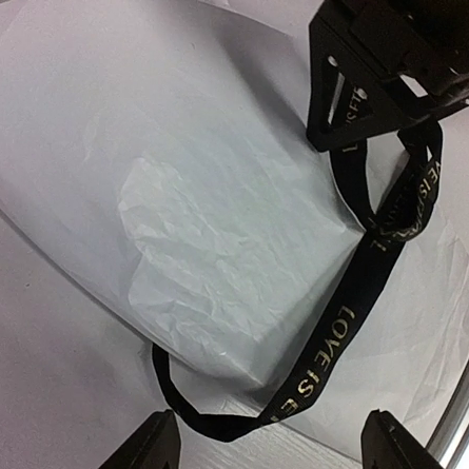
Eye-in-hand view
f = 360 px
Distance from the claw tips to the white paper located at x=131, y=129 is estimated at 0.134 metres.
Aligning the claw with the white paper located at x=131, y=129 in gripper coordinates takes 0.065 metres left and 0.072 metres up.
